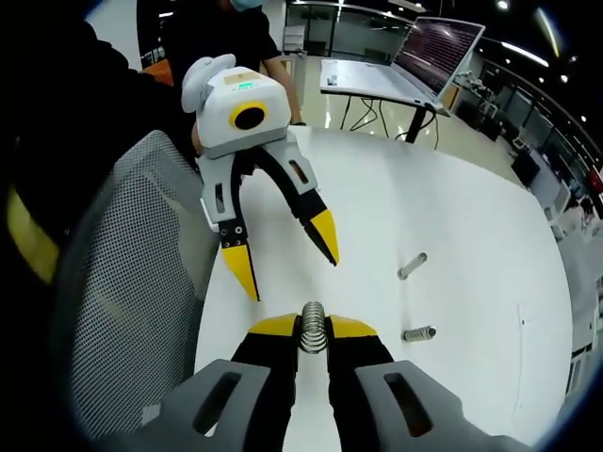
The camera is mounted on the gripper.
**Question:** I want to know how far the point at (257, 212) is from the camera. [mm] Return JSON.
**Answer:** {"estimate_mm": 301}

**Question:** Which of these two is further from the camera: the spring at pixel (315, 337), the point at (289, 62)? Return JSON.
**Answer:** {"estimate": "point at (289, 62)"}

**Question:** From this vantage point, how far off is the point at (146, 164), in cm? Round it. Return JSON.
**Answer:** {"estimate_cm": 16}

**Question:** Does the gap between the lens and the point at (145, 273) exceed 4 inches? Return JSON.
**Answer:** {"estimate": true}

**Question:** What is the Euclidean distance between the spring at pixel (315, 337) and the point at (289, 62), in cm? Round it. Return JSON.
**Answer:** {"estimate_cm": 206}

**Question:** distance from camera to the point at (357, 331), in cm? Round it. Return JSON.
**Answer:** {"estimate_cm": 9}

